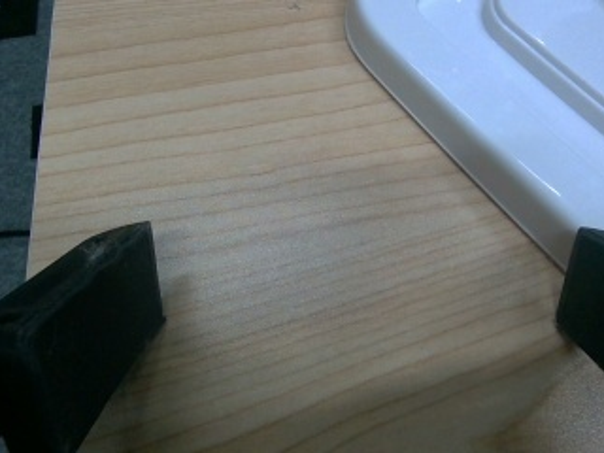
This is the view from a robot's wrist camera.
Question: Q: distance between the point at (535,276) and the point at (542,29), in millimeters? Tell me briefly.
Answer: The distance of the point at (535,276) from the point at (542,29) is about 82 millimeters.

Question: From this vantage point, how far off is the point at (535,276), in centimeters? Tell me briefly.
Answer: The point at (535,276) appears at a camera distance of 10.2 centimeters.

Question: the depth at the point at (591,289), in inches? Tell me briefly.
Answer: The depth of the point at (591,289) is 2.9 inches.

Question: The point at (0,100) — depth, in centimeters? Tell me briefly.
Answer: The point at (0,100) appears at a camera distance of 100.2 centimeters.

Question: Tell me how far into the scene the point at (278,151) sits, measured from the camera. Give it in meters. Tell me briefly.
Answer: The distance from the camera to the point at (278,151) is 0.121 meters.

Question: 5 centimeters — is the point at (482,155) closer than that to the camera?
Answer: no

